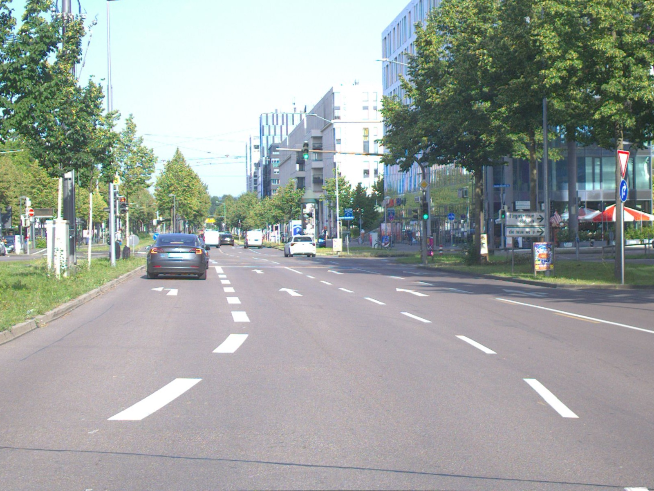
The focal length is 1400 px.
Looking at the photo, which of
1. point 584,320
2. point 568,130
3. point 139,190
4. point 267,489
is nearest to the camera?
point 267,489

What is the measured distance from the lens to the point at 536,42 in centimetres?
3925

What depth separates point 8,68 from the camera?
23.4 meters

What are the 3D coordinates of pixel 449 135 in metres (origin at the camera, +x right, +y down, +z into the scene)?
(5.13, -4.59, 58.83)

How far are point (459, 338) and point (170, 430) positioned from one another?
30.2 feet

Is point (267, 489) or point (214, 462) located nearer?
point (267, 489)

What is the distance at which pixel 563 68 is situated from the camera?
3725 cm

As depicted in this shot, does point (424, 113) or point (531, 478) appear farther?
point (424, 113)

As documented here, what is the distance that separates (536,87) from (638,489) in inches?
1320

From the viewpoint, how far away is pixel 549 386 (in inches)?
510

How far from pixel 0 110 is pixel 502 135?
37053mm

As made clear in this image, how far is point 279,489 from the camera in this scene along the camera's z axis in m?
7.77

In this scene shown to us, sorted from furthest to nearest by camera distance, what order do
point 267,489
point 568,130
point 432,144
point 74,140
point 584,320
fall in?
point 432,144 > point 568,130 > point 74,140 > point 584,320 > point 267,489

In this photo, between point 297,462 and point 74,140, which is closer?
point 297,462

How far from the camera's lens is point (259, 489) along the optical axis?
25.5ft

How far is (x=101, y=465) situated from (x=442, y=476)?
203cm

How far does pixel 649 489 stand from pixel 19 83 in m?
18.5

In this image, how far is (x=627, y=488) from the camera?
25.4 feet

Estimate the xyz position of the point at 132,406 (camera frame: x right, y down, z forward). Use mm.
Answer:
(-1547, 1272, 11170)

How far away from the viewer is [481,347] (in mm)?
17189

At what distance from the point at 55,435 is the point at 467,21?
50793 mm

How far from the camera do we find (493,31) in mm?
48677

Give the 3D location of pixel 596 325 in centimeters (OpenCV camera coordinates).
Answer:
(411, 122, 2135)
